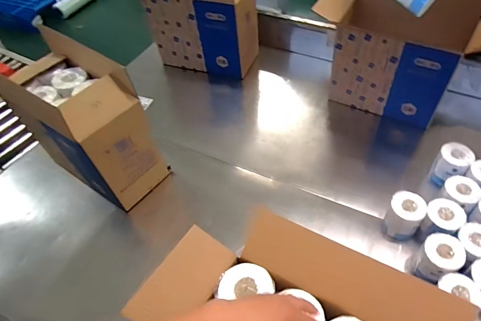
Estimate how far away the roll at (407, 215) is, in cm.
97.8
